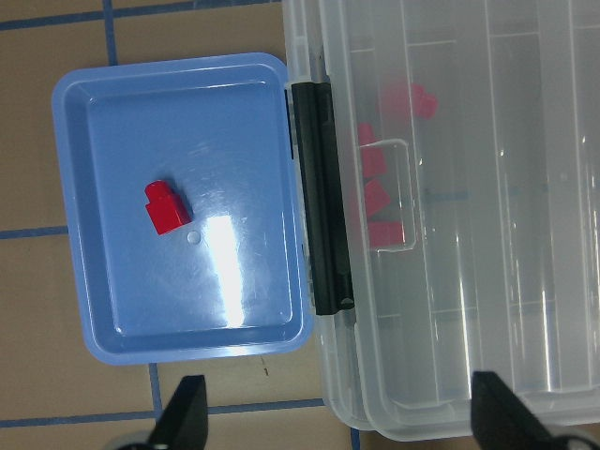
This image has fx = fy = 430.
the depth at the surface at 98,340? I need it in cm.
50.4 cm
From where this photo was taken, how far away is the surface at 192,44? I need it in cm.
49.1 cm
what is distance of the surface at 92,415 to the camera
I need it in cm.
54.1 cm
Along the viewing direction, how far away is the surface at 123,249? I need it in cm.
51.6 cm
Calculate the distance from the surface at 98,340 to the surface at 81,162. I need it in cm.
20.6 cm
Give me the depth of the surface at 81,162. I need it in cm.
49.4 cm
